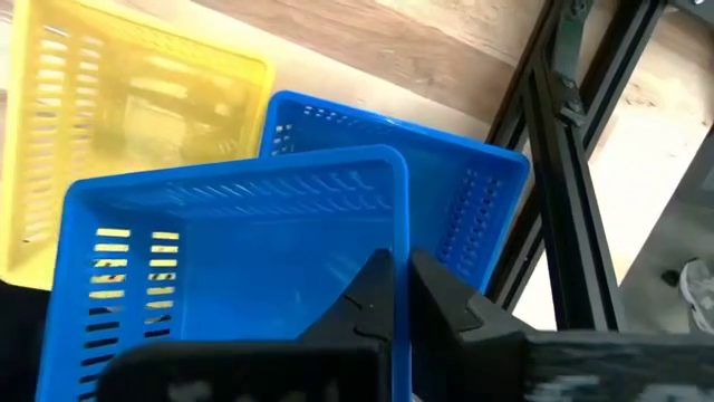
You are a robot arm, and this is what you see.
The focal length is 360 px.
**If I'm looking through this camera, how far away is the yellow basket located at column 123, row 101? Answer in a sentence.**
The camera sees the yellow basket located at column 123, row 101 at a depth of 229mm.

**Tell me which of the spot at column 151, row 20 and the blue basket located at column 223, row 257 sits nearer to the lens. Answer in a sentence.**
Of the spot at column 151, row 20 and the blue basket located at column 223, row 257, nearest the camera position is the blue basket located at column 223, row 257.

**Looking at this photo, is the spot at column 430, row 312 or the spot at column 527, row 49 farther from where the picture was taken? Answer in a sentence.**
Comparing the spot at column 430, row 312 with the spot at column 527, row 49, the object at greater depth is the spot at column 527, row 49.

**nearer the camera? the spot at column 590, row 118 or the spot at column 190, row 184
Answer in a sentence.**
Of the spot at column 590, row 118 and the spot at column 190, row 184, the lower depth value goes to the spot at column 190, row 184.

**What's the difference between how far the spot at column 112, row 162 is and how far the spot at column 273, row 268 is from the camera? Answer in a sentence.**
From the camera, the spot at column 112, row 162 is more distant than the spot at column 273, row 268 by 88mm.

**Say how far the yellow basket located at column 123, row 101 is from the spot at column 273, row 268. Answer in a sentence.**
As the crow flies, the yellow basket located at column 123, row 101 to the spot at column 273, row 268 is 169mm.

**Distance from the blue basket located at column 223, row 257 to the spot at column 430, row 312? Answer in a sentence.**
The real-world distance between the spot at column 430, row 312 and the blue basket located at column 223, row 257 is approximately 113mm.

